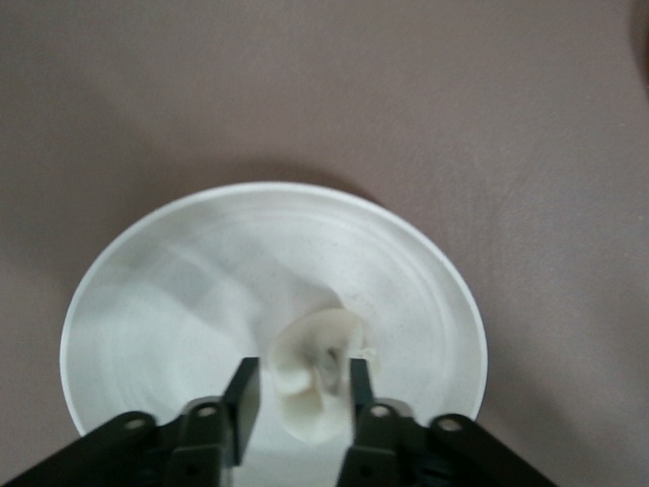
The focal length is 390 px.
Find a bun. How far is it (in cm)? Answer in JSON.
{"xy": [316, 350], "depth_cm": 17.6}
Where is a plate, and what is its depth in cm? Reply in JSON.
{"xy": [173, 304], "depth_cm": 18.7}
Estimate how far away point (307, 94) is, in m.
0.17
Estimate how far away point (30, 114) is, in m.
0.16
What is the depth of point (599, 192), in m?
0.19
